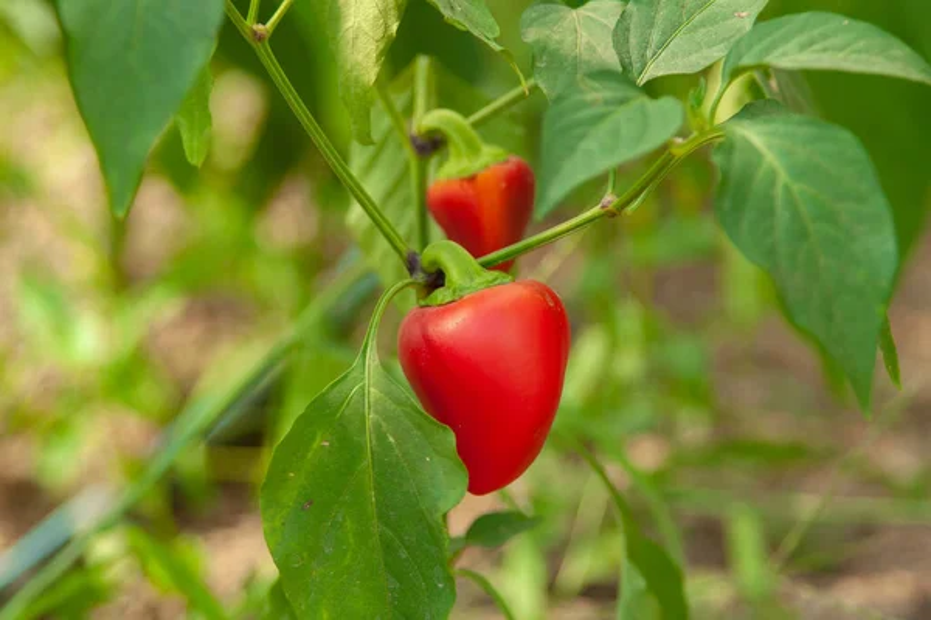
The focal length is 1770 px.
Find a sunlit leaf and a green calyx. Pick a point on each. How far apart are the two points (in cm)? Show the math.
Sunlit leaf: pixel (363, 501), depth ≈ 44.7 cm
Green calyx: pixel (456, 273), depth ≈ 47.1 cm
Gap in the image plane ≈ 6.3 cm
Depth gap = 47.1 − 44.7 = 2.4 cm
Total distance = √(gap in the image plane² + depth gap²) = √(6.3² + 2.4²) = 6.7 cm
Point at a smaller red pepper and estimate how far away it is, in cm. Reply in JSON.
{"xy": [478, 189], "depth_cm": 52.5}
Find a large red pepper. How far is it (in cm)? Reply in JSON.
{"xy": [486, 363], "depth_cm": 46.4}
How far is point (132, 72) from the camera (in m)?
0.361
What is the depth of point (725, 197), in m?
0.405
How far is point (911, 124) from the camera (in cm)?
68.8
